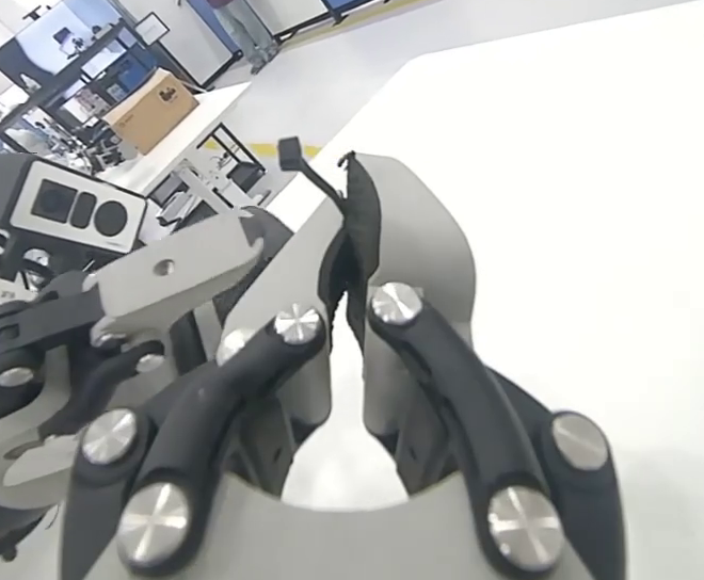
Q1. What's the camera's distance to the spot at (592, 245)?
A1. 0.295 m

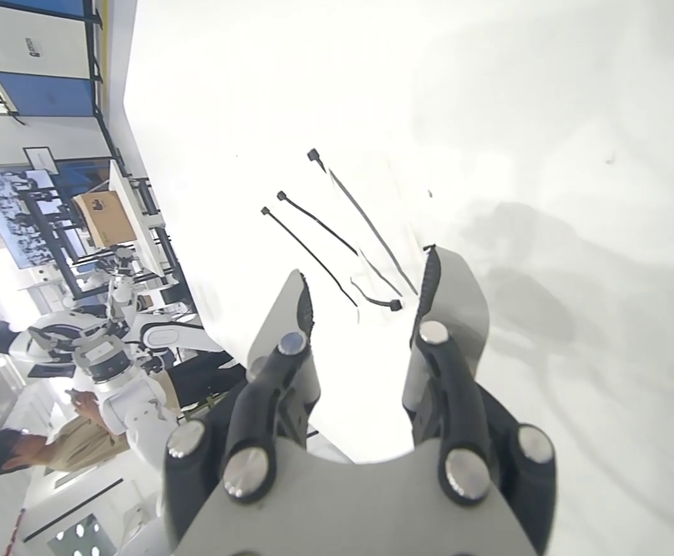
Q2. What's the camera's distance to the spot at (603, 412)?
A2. 0.107 m

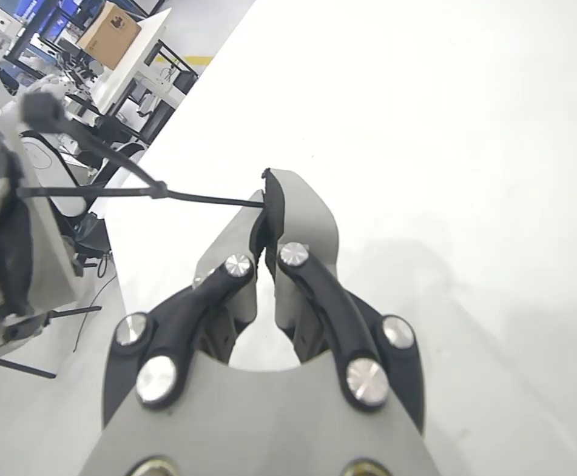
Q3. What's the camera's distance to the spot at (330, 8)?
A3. 0.303 m

